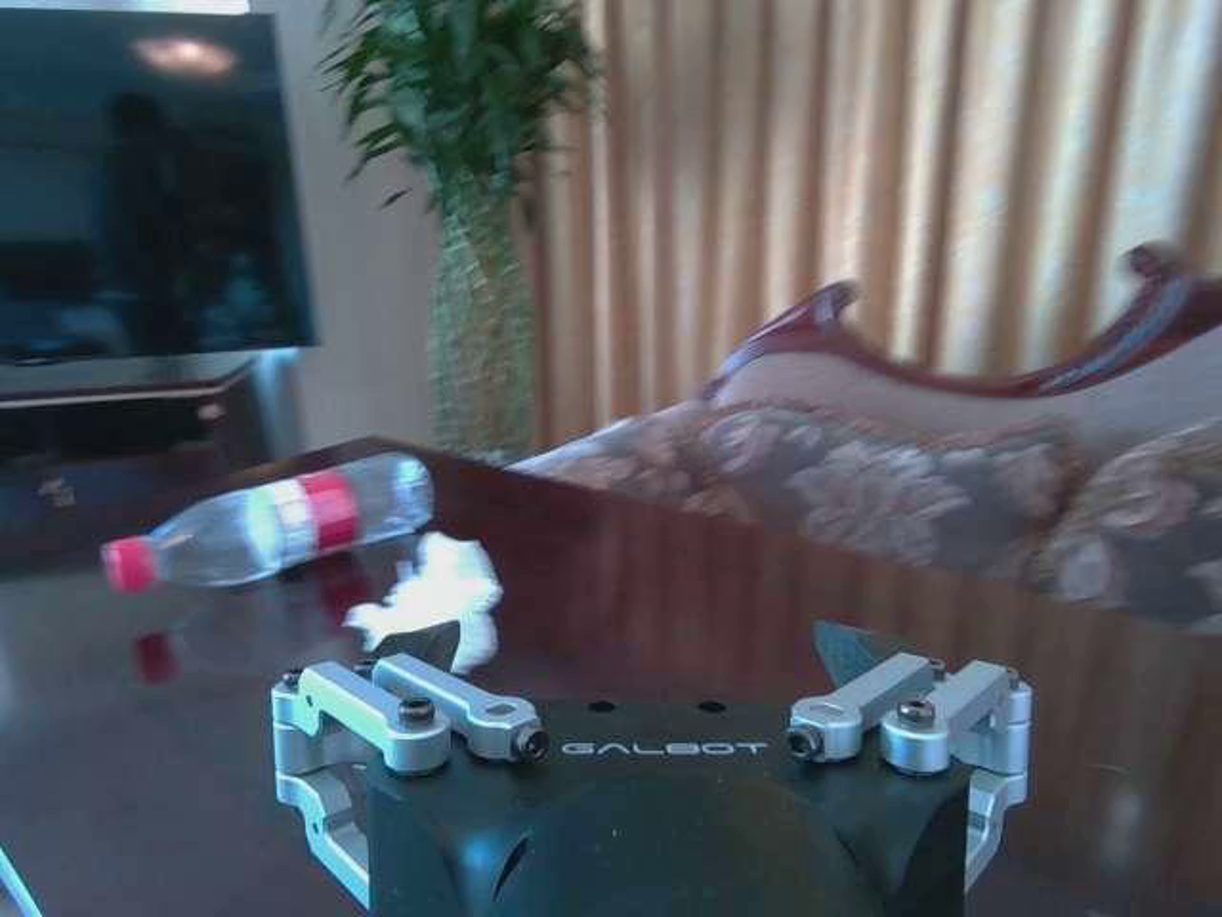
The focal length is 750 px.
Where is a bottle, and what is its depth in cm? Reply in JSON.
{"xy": [239, 535], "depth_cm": 48.3}
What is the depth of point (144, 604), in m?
0.48
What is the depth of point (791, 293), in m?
2.29
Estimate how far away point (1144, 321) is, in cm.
134.7
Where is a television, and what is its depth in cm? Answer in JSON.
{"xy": [149, 228], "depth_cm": 214.6}
